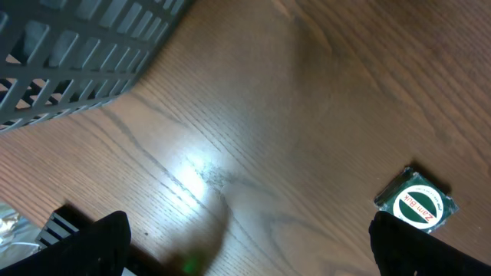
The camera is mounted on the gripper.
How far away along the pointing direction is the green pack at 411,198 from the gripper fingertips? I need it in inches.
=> Approximately 6.3 in.
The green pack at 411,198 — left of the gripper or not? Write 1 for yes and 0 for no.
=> 0
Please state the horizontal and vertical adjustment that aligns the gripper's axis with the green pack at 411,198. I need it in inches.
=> Right by 7.6 in; down by 4.7 in.
